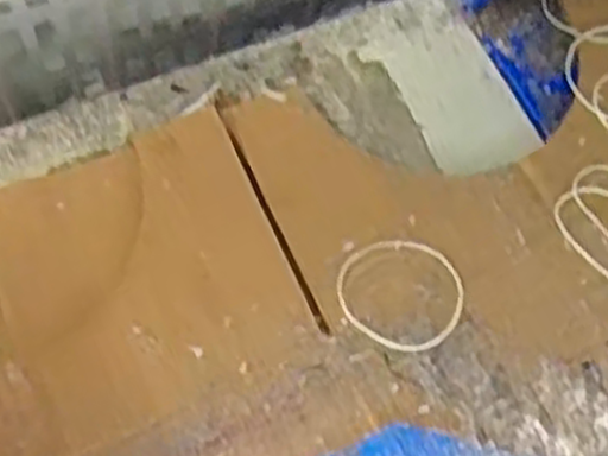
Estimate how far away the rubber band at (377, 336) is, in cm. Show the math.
Edge pixels: (336, 296), (465, 296)
Real size: about 5.9 cm
Size in pixels = 465 - 336 = 129 px
Focal length: about 940 px
Depth = focal length * real size / size in pixels = 940 * 5.9 / 129 = 43.0 cm
